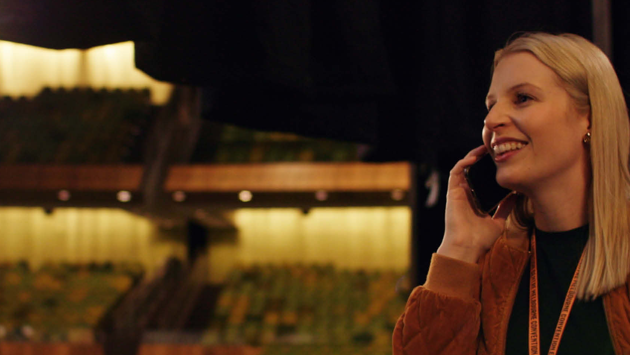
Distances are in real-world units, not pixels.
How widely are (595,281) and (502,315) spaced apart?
0.48ft

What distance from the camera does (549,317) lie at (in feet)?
3.21

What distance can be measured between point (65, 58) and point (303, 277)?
5227 mm

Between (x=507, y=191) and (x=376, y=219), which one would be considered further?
(x=376, y=219)

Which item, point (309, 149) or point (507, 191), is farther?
point (309, 149)

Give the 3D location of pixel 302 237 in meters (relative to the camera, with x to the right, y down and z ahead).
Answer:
(-0.17, 0.84, 10.63)

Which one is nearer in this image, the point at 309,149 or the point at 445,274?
the point at 445,274

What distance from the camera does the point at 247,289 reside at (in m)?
8.69

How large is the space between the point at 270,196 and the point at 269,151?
0.71 m

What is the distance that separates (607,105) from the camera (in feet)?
3.23

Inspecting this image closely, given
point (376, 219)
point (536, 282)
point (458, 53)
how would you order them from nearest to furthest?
point (536, 282), point (458, 53), point (376, 219)

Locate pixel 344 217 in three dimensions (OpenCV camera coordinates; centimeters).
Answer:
(42, 56, 1054)

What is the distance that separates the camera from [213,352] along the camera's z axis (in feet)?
22.6

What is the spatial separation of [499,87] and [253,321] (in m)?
7.04

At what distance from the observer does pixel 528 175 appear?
98 centimetres

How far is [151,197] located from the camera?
8.63 m

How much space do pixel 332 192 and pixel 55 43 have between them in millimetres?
7465

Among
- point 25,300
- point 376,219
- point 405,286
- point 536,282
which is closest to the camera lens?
point 536,282

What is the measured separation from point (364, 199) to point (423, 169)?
22.1 ft

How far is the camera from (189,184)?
876 cm

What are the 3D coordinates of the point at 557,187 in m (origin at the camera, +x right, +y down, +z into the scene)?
(0.32, 0.01, 1.00)

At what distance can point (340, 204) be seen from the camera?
30.4 ft

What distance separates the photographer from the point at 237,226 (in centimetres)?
1071
